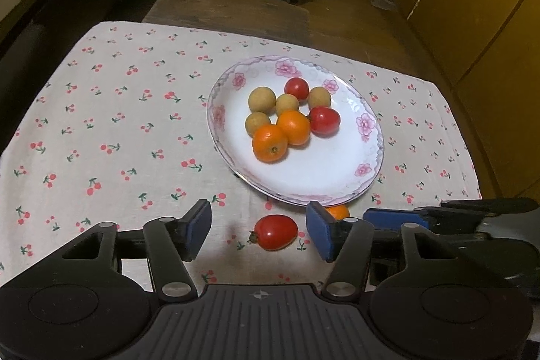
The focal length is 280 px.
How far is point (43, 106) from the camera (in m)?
0.234
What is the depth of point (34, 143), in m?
0.211
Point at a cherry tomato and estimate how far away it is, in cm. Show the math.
Location: (275, 231)
Edges: (255, 238), (297, 226)
Apparent size = √((297 - 255)² + (238 - 226)²) = 44 px
Real size ≈ 3.6 cm
Depth = focal length × real size / apparent size = 280 × 3.6 / 44 = 22.9 cm
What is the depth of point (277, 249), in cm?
22.7
